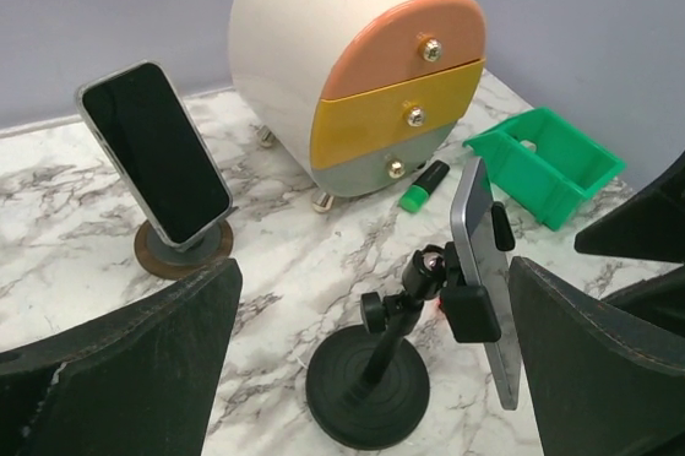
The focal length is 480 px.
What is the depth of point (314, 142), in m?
0.447
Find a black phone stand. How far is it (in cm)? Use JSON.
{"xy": [369, 383], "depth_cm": 42.0}
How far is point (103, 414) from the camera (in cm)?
8.0
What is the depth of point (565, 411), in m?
0.101
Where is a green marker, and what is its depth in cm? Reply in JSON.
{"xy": [412, 201], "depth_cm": 58.6}
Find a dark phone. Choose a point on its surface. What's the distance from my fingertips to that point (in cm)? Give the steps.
Where the fingertips would meet: at (374, 269), depth ≈ 14.9 cm
Dark phone: at (140, 119), depth ≈ 38.3 cm
Ahead = object depth - fingertip depth = 38.3 - 14.9 = 23.4 cm
Right of the fingertips ≈ -19.9 cm
Down from the fingertips ≈ -9.0 cm
Total distance = sqrt(ahead^2 + right^2 + down^2) = sqrt(23.4^2 + (-19.9)^2 + (-9.0)^2) = 32.0 cm
